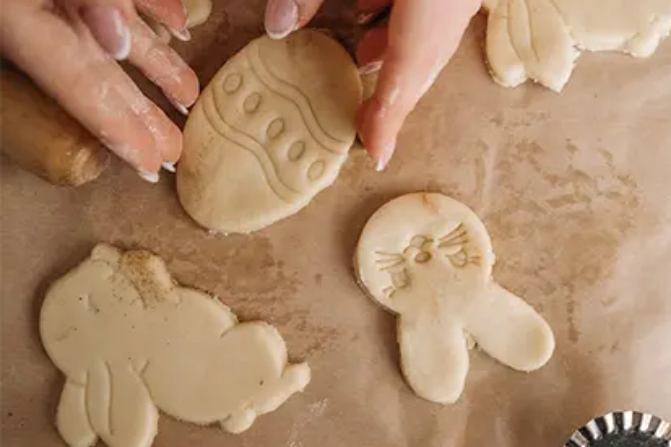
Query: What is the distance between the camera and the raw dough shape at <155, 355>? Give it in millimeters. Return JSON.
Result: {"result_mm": 427}
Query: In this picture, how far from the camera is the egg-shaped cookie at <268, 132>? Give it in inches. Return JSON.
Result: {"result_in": 17.0}
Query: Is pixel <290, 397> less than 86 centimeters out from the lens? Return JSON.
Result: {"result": true}
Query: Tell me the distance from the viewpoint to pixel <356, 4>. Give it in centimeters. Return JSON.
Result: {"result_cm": 44.1}
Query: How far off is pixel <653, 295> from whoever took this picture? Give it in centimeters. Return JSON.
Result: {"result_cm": 43.7}
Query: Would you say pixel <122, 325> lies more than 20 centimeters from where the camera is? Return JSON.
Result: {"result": true}
